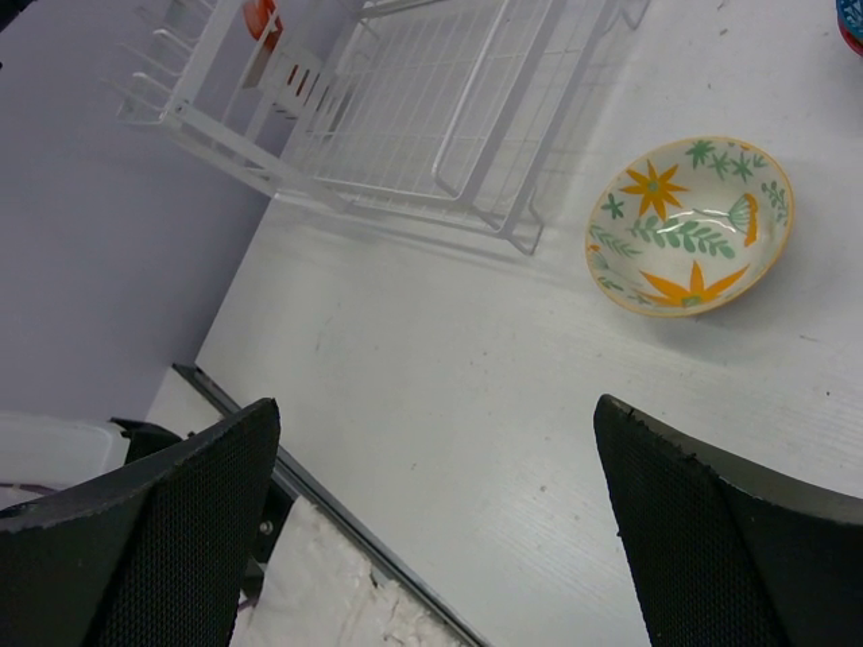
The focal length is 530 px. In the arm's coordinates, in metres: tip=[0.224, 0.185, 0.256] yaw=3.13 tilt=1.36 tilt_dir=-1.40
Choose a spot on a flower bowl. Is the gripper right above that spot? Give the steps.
Flower bowl: pixel (691, 225)
Spot straight below the gripper: (689, 487)
Gap right in the image ≈ 0.035 m
Gap up in the image ≈ 0.170 m
Image right, in the arm's axes = (cos(yaw), sin(yaw)) = (cos(3.13), sin(3.13)) = (-1.000, 0.012)
Image up, in the arm's axes = (-sin(yaw), cos(yaw)) = (-0.012, -1.000)
Move = gap right × image right + gap up × image up = 0.035 × (-1.000, 0.012) + 0.170 × (-0.012, -1.000) = (-0.037, -0.170) m
Goal = tip + move = (0.224, 0.185) + (-0.037, -0.170) = (0.187, 0.015) m
Distance to move = √((-0.037)² + (-0.170)²) = 0.174 m
Lined up (within 0.02 m)? 0.174 ≥ 0.02, so no
